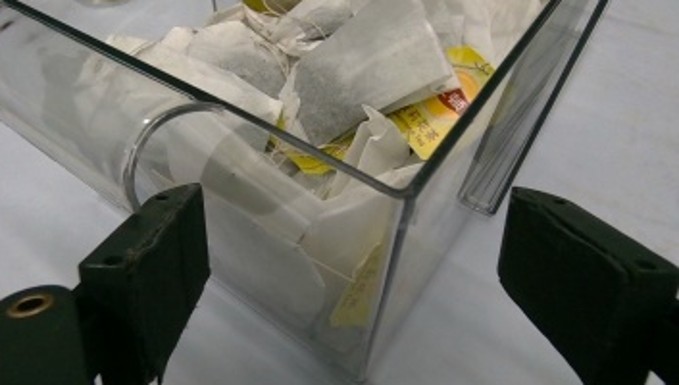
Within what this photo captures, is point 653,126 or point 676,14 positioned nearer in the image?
point 653,126

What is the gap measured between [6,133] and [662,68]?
38.3 cm

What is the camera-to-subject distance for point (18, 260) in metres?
0.159

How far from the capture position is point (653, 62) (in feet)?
0.902

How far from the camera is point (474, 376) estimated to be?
0.140 m

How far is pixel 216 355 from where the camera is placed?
0.140 metres

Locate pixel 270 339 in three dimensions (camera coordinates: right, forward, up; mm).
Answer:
(-24, 144, -51)

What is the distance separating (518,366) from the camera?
0.466 ft

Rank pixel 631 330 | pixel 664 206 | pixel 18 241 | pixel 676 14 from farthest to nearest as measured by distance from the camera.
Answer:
pixel 676 14 > pixel 664 206 > pixel 18 241 > pixel 631 330

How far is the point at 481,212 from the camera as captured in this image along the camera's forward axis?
0.184 metres

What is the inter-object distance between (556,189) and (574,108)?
6.9 centimetres

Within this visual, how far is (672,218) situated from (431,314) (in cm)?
12.1

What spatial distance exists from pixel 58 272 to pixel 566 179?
8.78 inches

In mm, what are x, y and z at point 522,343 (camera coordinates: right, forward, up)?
(63, 147, -53)

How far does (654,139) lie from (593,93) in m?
0.043

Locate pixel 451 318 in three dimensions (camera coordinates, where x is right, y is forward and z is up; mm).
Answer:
(40, 152, -45)

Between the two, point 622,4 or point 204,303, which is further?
point 622,4

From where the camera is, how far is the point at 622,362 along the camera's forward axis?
0.232ft

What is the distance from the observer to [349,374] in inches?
5.30

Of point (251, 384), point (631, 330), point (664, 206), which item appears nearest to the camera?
point (631, 330)

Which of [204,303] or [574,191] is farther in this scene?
[574,191]

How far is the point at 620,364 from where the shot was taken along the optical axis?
0.071m

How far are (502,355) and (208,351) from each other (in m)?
0.101
